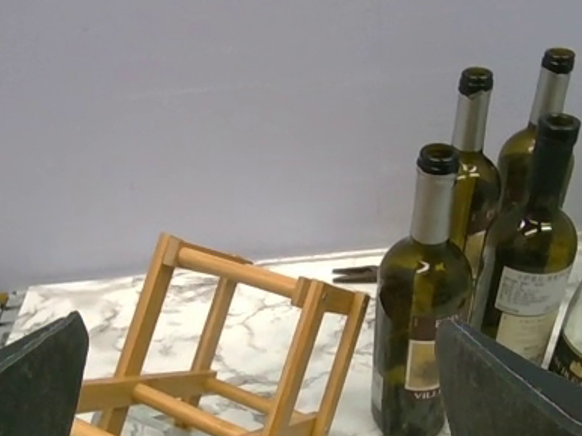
<question>The black cap located at (x=438, y=156): which way does the wine bottle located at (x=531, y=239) have to move to get there, right or left?</question>
<answer>left</answer>
<question>To land on the wine bottle, should the black cap located at (x=438, y=156) move up or down on screen?</question>
<answer>down</answer>
